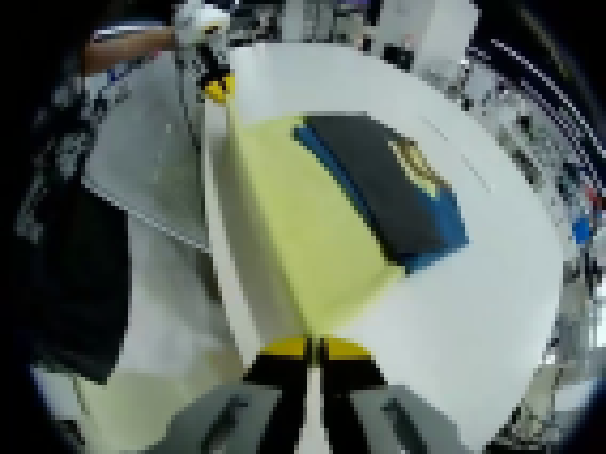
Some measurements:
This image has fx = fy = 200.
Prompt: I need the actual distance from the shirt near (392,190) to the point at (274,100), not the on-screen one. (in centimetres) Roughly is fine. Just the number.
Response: 34

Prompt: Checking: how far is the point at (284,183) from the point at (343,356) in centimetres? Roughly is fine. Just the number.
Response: 22

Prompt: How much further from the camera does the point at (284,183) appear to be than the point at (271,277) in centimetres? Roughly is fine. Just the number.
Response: 5

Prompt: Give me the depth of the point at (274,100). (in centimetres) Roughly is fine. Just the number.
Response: 37

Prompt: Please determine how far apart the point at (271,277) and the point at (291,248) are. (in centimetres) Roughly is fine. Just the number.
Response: 4

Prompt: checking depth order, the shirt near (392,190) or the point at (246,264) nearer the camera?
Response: point at (246,264)

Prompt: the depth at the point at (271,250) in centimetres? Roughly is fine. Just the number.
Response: 14

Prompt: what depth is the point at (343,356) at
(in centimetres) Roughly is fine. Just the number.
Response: 8

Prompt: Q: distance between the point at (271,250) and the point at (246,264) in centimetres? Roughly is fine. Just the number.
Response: 7

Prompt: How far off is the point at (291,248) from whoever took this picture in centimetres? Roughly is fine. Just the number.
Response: 21

